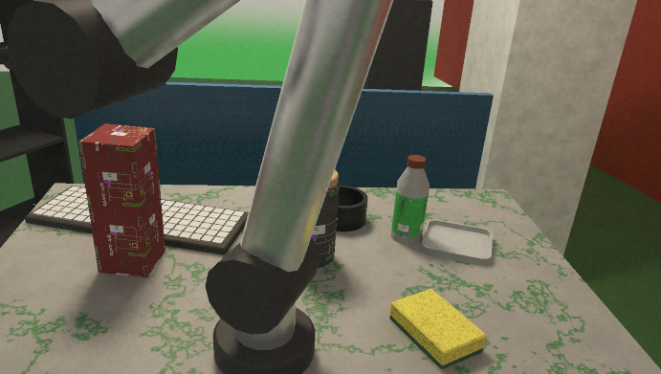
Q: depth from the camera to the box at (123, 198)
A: ~76.2 cm
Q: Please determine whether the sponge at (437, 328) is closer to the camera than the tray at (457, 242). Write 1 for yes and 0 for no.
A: 1
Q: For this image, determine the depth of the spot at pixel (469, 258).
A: ~90.2 cm
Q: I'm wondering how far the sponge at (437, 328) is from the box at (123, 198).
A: ~46.1 cm
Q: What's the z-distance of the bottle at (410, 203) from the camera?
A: ~91.4 cm
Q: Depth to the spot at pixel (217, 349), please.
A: ~64.5 cm
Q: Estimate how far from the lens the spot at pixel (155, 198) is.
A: ~82.1 cm
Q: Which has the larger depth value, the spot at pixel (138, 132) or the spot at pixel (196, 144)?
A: the spot at pixel (196, 144)
